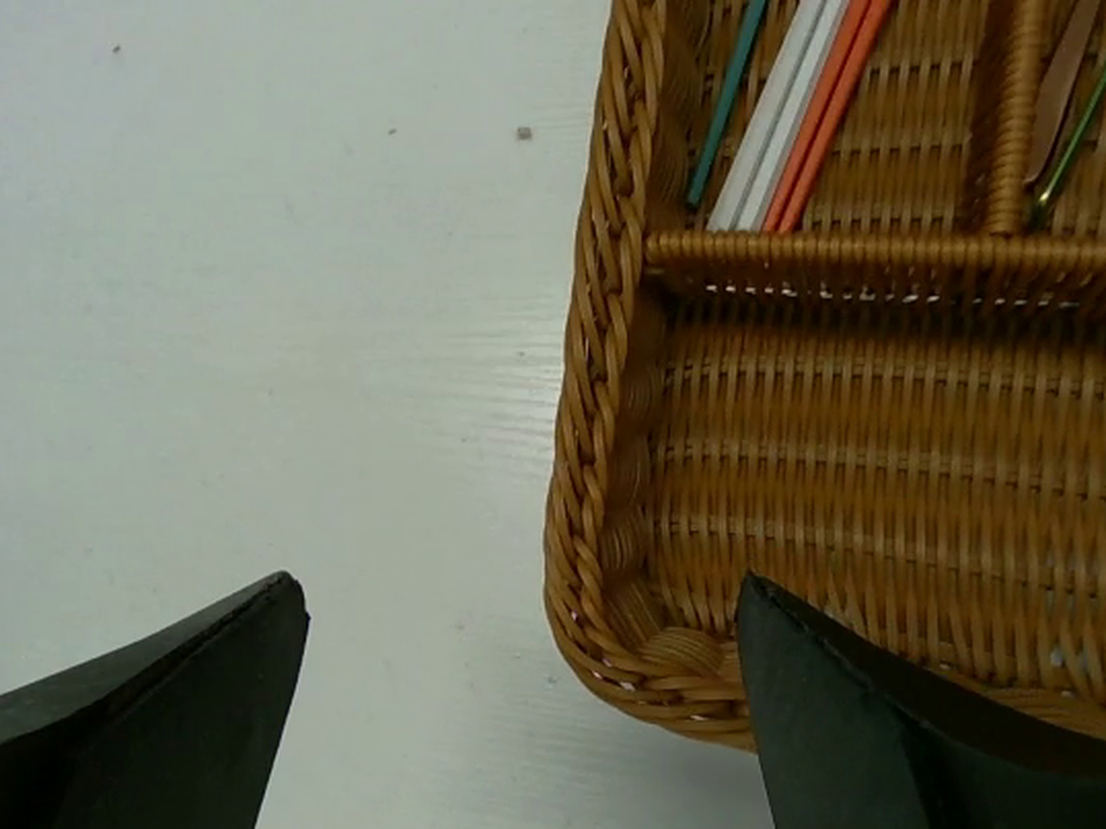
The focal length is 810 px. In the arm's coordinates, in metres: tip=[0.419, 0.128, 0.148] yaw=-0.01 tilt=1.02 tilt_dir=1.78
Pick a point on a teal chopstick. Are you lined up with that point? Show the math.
Teal chopstick: at (747, 31)
Where the gripper would land if lowered vertically: (635, 593)
Offset right in the image ≈ 0.033 m
Offset up in the image ≈ 0.179 m
Image right, in the arm's axes = (cos(yaw), sin(yaw)) = (cos(-0.01), sin(-0.01)) = (1.000, -0.010)
Image up, in the arm's axes = (-sin(yaw), cos(yaw)) = (0.010, 1.000)
Move = offset right · image right + offset up · image up = 0.033 · (1.000, -0.010) + 0.179 · (0.010, 1.000) = (0.035, 0.179) m
Target = tip + move = (0.419, 0.128) + (0.035, 0.179) = (0.454, 0.307) m
Distance to move = √(0.035² + 0.179²) = 0.182 m
Lined up (within 0.02 m)? 0.182 ≥ 0.02, so no
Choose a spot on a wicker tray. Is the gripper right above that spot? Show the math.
Wicker tray: at (911, 410)
Where the gripper would land if lowered vertically: (635, 593)
Offset right in the image ≈ 0.079 m
Offset up in the image ≈ 0.057 m
Image right, in the arm's axes = (cos(yaw), sin(yaw)) = (cos(-0.01), sin(-0.01)) = (1.000, -0.010)
Image up, in the arm's axes = (-sin(yaw), cos(yaw)) = (0.010, 1.000)
Move = offset right · image right + offset up · image up = 0.079 · (1.000, -0.010) + 0.057 · (0.010, 1.000) = (0.080, 0.056) m
Target = tip + move = (0.419, 0.128) + (0.080, 0.056) = (0.499, 0.184) m
Distance to move = √(0.080² + 0.056²) = 0.098 m
Lined up (within 0.02 m)? 0.098 ≥ 0.02, so no
